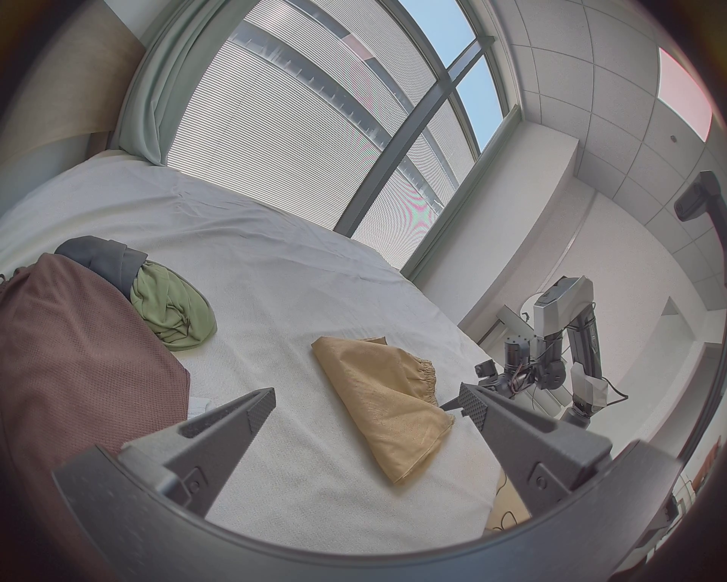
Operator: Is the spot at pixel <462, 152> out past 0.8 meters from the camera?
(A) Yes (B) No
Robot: A
